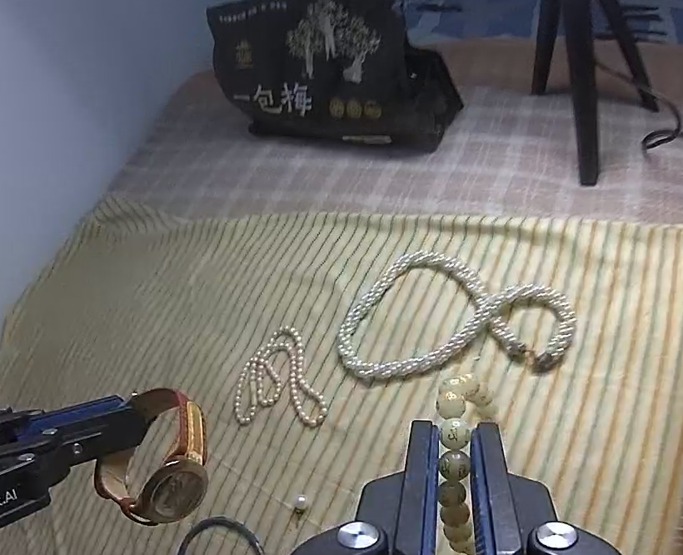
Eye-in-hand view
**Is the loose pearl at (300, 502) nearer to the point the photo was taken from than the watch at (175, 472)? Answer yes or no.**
No

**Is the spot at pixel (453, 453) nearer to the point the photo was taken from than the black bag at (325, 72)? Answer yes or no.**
Yes

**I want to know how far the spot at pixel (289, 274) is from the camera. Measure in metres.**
About 0.378 m

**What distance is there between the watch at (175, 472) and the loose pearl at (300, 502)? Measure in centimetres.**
About 9.9 cm

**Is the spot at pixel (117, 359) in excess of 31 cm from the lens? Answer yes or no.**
Yes

